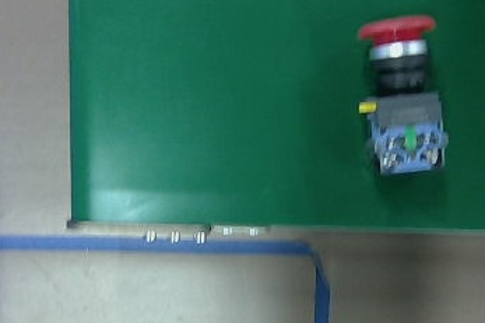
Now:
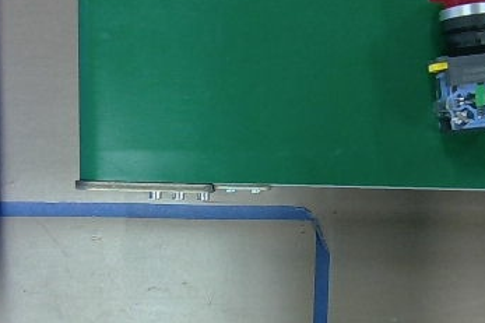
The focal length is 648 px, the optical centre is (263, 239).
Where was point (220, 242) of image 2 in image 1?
[216, 277]
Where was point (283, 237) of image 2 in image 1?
[281, 271]
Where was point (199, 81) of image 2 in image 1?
[194, 119]
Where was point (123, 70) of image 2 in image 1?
[115, 107]
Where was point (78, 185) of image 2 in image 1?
[70, 225]
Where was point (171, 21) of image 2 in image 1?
[165, 57]
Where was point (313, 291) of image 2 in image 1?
out of view
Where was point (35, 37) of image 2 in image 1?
[25, 65]
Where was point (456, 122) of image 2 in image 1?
moved
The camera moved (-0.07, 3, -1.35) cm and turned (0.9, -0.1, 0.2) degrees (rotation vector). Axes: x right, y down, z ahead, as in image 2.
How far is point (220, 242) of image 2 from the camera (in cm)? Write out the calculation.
Same point in image 1: (216, 277)
Lens distortion: small
Corrected for the turn = (216, 277) rotated by (-0.9, 0.1, -0.2) degrees = (217, 287)
Disparity in y = 287 − 242 = 45 px
Pixels from centre = 287 − 239 = 48 px
Depth = (focal length × move down − pixels from centre × move ahead) / disparity = (648 × 3 − 48 × (-1.35)) / 45 = (1944 − (-64.8)) / 45 = 2008.8 / 45 = 44.6 cm
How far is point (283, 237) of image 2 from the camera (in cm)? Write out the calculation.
Same point in image 1: (281, 271)
Lens distortion: small
Corrected for the turn = (281, 271) rotated by (-0.9, 0.1, -0.2) degrees = (282, 281)
Disparity in y = 281 − 237 = 44 px
Pixels from centre = 281 − 239 = 42 px
Depth = (focal length × move down − pixels from centre × move ahead) / disparity = (648 × 3 − 42 × (-1.35)) / 44 = (1944 − (-56.7)) / 44 = 2000.7 / 44 = 45.5 cm
